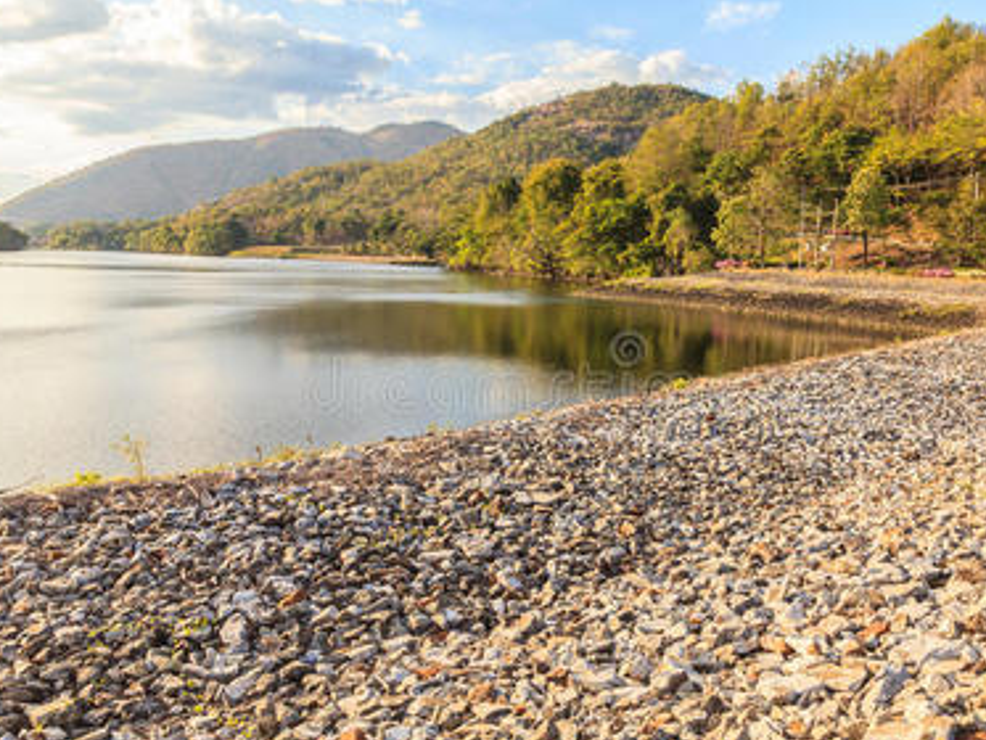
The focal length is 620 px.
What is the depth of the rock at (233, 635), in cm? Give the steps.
Endpoints: (237, 614), (237, 651)
Actual size ~ 35.3 cm
Size in pixels = 651 - 614 = 37 px
Depth = focal length * actual size / size in pixels = 620 * 35.3 / 37 = 591.5 cm
